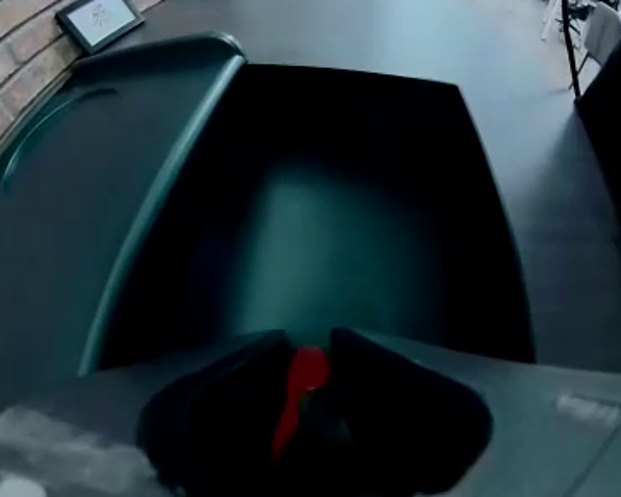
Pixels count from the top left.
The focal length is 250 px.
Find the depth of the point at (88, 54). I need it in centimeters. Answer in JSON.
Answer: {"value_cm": 27.8}
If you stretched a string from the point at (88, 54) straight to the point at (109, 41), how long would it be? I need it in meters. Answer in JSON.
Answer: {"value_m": 0.048}
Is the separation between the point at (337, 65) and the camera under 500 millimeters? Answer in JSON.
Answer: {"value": true}
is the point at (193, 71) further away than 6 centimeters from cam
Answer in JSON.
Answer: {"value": true}
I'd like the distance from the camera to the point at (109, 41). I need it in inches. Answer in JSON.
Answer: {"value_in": 11.5}
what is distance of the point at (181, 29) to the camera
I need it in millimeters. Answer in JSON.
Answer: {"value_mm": 291}
